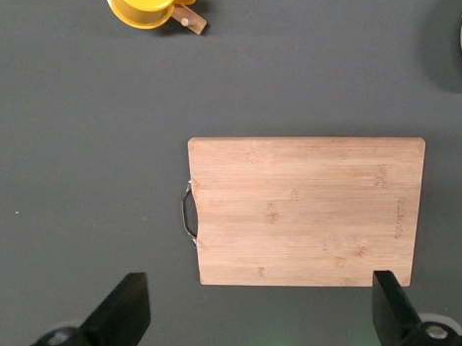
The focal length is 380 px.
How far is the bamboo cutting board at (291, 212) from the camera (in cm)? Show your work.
Physical size ≈ 32.7 cm
Opposite edges: (196, 212), (417, 212)
Size in the image = 417 - 196 = 221 px
Depth = focal length × physical size / size in the image = 380 × 32.7 / 221 = 56.2 cm
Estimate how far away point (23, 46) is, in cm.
51.4
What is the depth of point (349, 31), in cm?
50.0
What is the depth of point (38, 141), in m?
0.554
